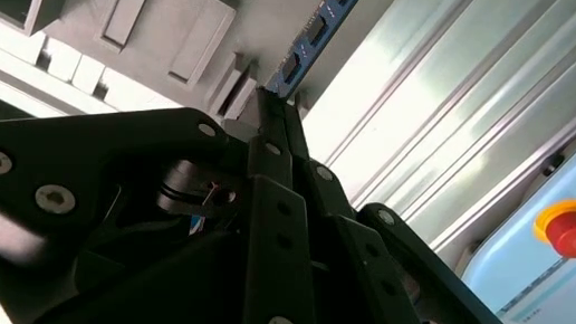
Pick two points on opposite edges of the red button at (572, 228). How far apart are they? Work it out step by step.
Real span: about 2.8 cm
Opposite edges: (572, 212), (572, 257)
Span in the image = 257 - 212 = 45 px
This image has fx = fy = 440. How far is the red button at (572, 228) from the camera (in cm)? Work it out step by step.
Depth = focal length * real span / span in the image = 440 * 2.8 / 45 = 27.4 cm
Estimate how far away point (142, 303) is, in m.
0.066
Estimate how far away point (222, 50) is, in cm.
26.6
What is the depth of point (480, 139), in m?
0.295
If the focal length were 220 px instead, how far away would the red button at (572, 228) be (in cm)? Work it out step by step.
Depth = focal length * real span / span in the image = 220 * 2.8 / 45 = 13.7 cm
